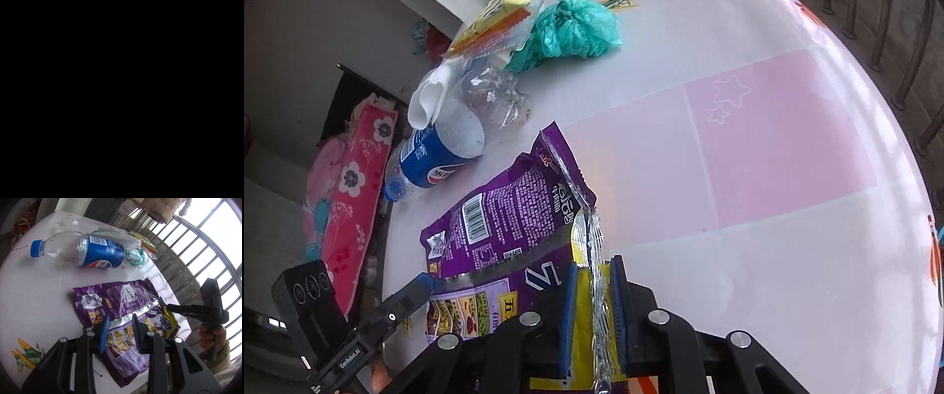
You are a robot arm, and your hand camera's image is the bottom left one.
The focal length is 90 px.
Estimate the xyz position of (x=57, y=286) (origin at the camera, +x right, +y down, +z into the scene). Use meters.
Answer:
(-0.098, -0.012, 0.118)

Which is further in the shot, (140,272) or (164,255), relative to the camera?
(164,255)

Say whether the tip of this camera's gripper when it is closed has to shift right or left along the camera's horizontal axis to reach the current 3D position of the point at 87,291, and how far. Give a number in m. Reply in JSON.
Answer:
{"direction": "left", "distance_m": 0.050}

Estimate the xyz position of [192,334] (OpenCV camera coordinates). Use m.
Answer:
(0.768, 0.430, 0.709)

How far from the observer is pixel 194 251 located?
66.4 cm

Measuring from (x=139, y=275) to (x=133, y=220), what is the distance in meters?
1.662

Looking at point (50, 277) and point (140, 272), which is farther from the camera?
point (140, 272)

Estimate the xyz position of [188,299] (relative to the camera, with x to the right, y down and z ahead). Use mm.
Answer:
(705, 58, 794)

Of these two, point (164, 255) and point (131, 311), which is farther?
point (164, 255)

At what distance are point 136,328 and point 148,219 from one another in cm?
171.6

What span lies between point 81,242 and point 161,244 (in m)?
1.181

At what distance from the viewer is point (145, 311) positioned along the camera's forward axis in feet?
0.561

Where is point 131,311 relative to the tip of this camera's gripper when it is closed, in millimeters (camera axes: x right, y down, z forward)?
(17, -7, 20)

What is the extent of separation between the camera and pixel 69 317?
10.8 cm

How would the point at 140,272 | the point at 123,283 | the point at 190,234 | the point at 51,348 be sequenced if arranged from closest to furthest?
the point at 51,348 < the point at 123,283 < the point at 140,272 < the point at 190,234

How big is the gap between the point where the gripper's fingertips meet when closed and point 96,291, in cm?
5.5

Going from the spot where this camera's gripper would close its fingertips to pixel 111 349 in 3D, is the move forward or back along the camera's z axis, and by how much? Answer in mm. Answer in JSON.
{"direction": "back", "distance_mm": 32}

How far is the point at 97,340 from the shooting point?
0.227 feet

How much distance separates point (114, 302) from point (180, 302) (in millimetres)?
988

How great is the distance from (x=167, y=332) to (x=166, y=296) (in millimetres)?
172

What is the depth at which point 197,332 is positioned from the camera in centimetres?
67.0

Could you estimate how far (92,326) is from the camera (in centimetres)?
11.2

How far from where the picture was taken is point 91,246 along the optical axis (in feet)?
0.435

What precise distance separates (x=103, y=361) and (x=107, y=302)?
8.5cm

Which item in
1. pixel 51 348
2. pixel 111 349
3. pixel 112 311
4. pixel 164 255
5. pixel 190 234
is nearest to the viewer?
pixel 51 348

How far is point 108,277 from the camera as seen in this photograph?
19.4 cm

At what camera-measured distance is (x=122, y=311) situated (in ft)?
0.458
